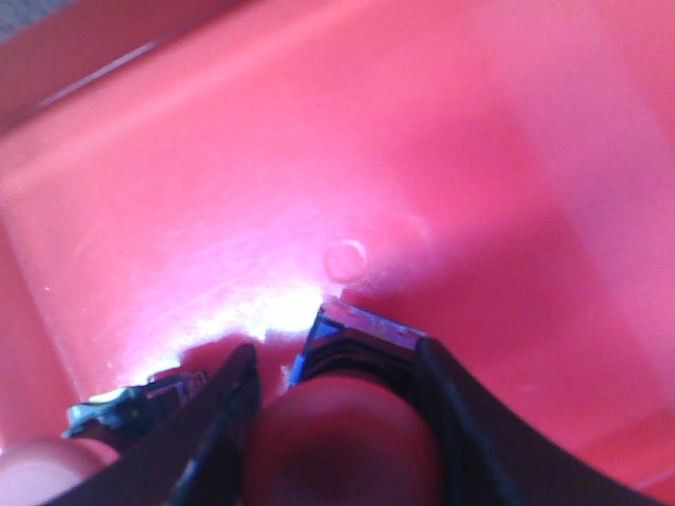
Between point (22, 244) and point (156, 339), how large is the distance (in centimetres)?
6.5

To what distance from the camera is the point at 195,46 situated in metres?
0.195

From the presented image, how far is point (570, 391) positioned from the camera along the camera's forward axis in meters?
0.174

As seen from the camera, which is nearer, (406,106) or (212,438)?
(212,438)

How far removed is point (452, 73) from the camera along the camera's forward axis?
184mm

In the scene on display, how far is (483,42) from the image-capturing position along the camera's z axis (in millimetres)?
183

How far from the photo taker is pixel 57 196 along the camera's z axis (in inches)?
7.88

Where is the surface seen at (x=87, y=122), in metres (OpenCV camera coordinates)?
(-0.094, -0.045, 0.199)

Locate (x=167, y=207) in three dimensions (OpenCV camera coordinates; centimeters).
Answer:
(-6.2, -1.3, 19.4)

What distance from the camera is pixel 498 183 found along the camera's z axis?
0.180 m

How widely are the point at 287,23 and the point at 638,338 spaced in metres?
0.163

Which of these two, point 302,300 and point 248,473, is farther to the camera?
point 302,300

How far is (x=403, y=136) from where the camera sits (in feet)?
0.605

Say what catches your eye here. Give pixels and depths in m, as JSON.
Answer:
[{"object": "red button", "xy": [348, 448], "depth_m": 0.084}, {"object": "red tray", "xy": [317, 138], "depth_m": 0.188}]

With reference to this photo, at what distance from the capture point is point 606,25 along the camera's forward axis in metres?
0.179

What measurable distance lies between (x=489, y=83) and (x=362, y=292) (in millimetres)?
85

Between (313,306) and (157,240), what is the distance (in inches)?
2.50

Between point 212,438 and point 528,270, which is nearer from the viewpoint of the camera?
point 212,438
